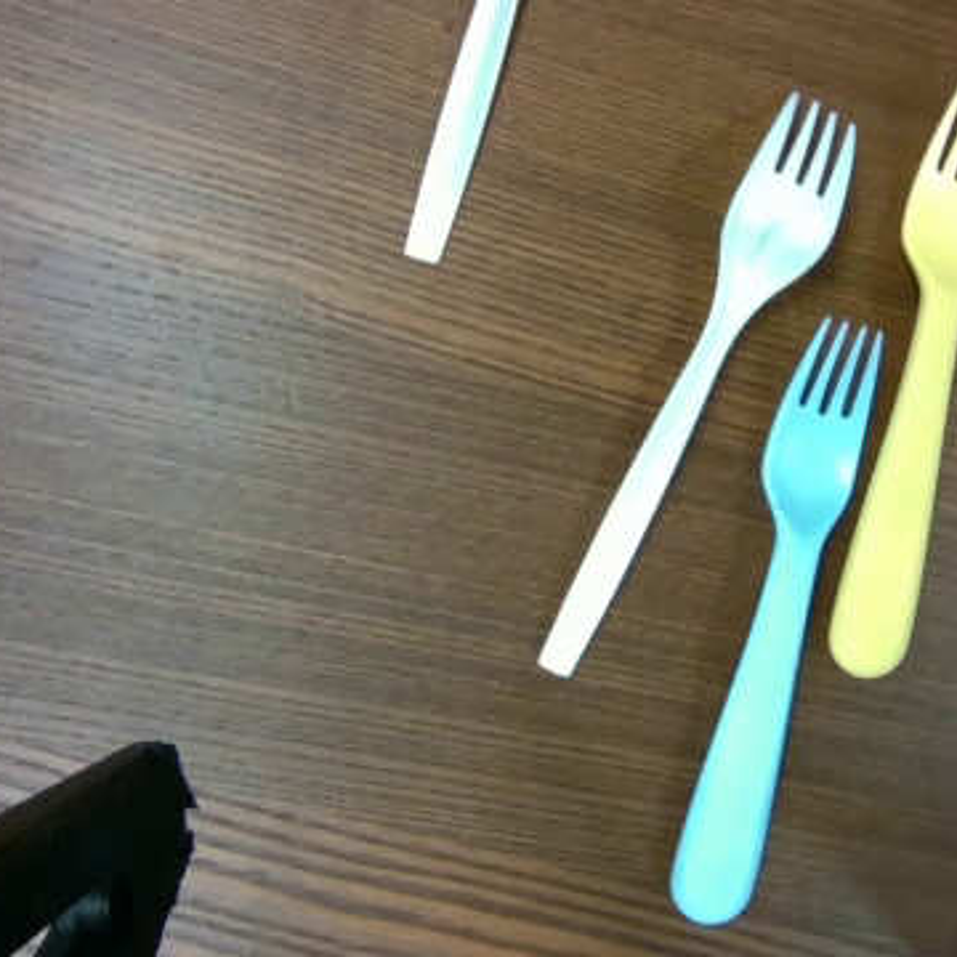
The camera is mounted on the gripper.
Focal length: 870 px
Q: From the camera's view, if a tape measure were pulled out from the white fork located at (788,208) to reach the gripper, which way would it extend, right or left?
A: left
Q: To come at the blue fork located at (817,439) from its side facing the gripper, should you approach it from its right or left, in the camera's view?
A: left
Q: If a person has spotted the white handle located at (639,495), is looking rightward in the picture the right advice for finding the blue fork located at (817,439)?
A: yes
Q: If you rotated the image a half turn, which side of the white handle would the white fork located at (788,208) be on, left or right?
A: left
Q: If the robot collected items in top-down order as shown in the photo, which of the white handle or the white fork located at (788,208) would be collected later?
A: the white handle
